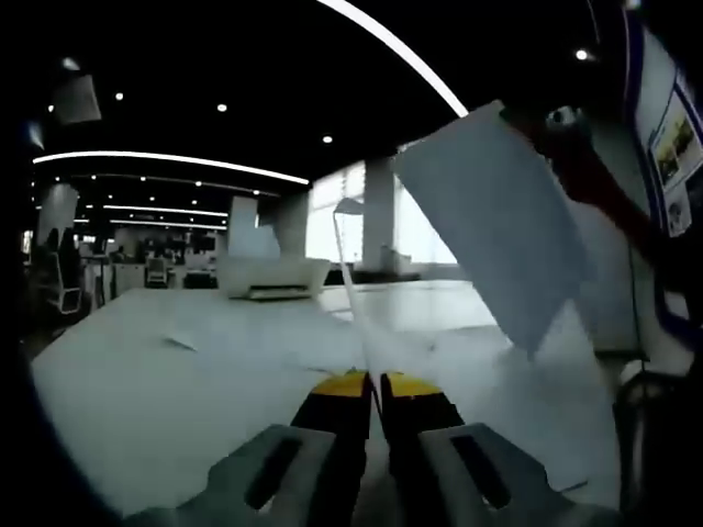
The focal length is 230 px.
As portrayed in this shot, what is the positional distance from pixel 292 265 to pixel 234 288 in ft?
0.771

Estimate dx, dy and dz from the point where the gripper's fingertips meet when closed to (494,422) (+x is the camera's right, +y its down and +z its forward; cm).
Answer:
(9.9, 7.3, 0.7)

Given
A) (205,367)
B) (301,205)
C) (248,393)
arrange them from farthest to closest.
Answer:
(301,205) > (205,367) > (248,393)

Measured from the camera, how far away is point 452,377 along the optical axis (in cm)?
22.3

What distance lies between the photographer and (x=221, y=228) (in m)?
5.409

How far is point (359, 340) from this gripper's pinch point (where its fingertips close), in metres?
0.246

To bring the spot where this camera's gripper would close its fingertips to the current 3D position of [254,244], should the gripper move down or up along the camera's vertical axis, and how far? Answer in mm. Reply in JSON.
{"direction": "up", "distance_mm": 145}

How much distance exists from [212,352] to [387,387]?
264 mm

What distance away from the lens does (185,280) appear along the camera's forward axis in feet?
8.249

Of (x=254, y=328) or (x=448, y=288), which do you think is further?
(x=448, y=288)

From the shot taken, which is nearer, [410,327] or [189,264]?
[410,327]

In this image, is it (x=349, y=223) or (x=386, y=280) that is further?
(x=349, y=223)

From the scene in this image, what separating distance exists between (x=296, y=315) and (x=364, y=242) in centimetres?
313.1

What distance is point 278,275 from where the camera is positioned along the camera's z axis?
80.4 centimetres

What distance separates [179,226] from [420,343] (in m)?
6.716

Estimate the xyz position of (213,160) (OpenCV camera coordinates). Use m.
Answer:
(-2.662, -1.754, 2.955)

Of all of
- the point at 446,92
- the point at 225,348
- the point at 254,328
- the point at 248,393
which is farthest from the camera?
the point at 446,92

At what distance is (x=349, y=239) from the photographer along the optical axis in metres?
3.821

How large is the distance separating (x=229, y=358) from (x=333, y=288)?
951mm

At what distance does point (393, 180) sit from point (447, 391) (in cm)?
340.5

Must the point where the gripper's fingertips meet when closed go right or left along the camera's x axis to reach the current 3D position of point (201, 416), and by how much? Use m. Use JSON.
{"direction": "left", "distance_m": 0.129}

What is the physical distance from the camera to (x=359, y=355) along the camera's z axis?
29.8 centimetres

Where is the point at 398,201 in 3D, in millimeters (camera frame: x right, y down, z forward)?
(385, -904, 3218)

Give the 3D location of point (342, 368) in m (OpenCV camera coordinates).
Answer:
(-0.034, 0.121, 0.251)

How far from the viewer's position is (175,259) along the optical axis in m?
4.194

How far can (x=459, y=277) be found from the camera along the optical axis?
8.222 feet

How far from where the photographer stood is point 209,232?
522.1cm
